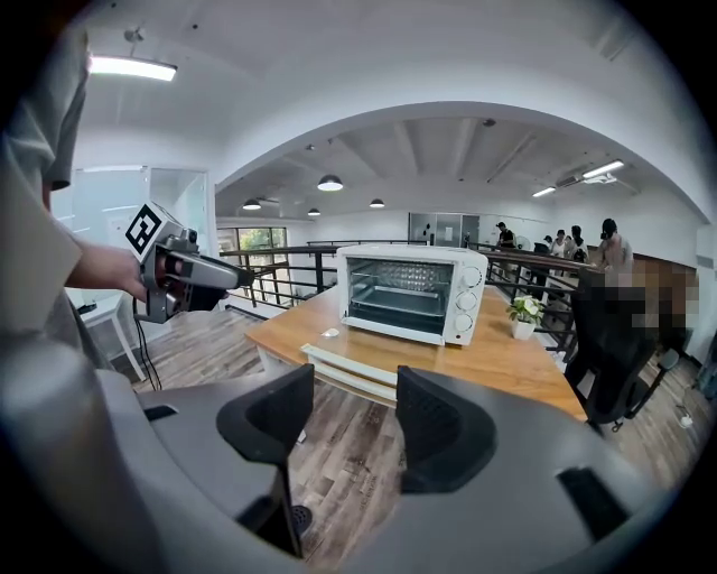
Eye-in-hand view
If I'm looking through this camera, how far away is the spot at (243, 301) in cm? A rough figure will do. Don't use digits. Two hundred sixty-six centimetres.
Work out which of the spot at (418, 358) and the spot at (406, 290) is closer to the camera. The spot at (418, 358).
What distance is the spot at (495, 285) from the camera at in cm? A rough figure will do. Don't use digits. One hundred fourteen centimetres.
